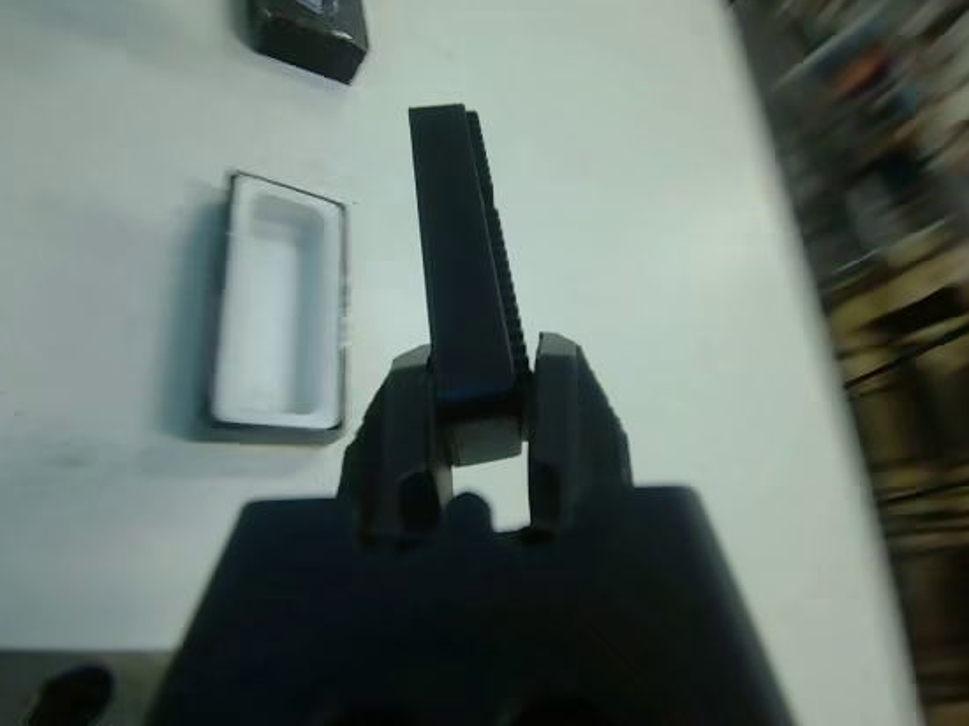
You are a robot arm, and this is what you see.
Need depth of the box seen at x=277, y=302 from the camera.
Roughly 0.227 meters
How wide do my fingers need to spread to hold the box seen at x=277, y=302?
Roughly 0.047 meters
